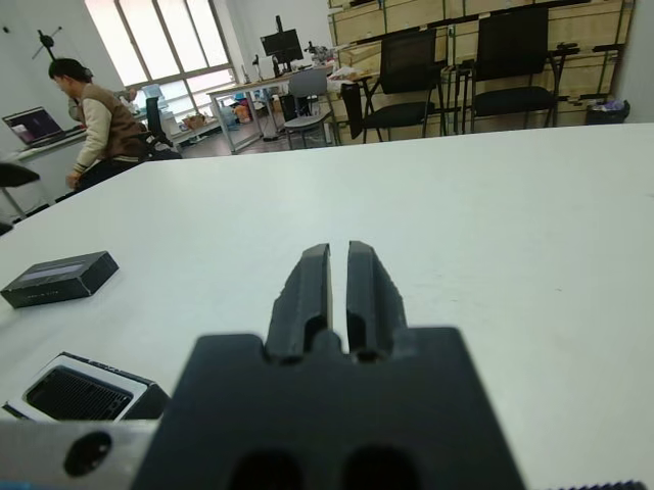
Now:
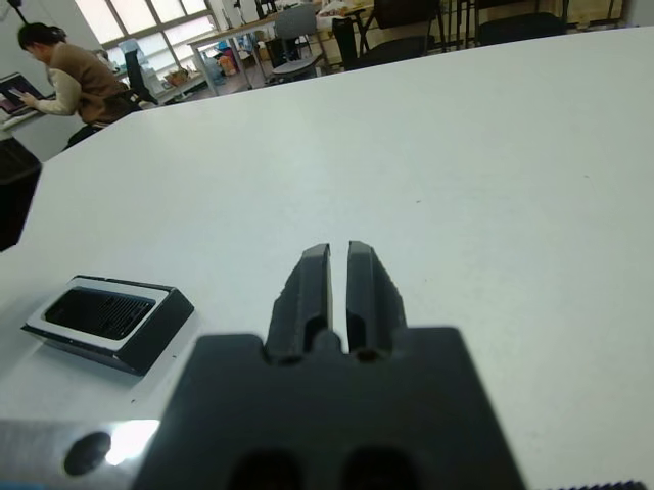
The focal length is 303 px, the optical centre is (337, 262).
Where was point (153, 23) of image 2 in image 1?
[177, 72]
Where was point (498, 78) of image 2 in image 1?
[485, 168]
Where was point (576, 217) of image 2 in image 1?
[549, 336]
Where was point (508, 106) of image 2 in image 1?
[492, 200]
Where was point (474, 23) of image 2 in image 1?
[471, 94]
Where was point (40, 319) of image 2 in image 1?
[21, 399]
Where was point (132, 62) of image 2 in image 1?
[152, 107]
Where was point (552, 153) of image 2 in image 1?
[530, 258]
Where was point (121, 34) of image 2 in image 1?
[145, 79]
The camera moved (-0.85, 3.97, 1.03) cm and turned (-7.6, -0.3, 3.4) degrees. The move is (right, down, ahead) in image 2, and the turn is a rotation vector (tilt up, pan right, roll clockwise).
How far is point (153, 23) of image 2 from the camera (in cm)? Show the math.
Same point in image 1: (177, 72)
Lens distortion: small
With the camera's turn undone = (177, 72) rotated by (7.6, 0.3, -3.4) degrees = (150, 23)
Shift in x = 150 - 153 = -3 px, too small to triangulate
Depth by eye ~ 395.6 cm
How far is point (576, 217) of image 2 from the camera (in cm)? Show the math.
Same point in image 1: (549, 336)
Lens distortion: small
With the camera's turn undone = (549, 336) rotated by (7.6, 0.3, -3.4) degrees = (550, 282)
Shift in y = 282 - 217 = 65 px
Pixels from centre = 282 - 262 = 20 px
Depth = (focal length * move down - pixels from centre * move ahead) / shift = (303 * 3.97 - 20 * 1.03) / 65 = (1202.91 - 20.6) / 65 = 1182.31 / 65 = 18.2 cm
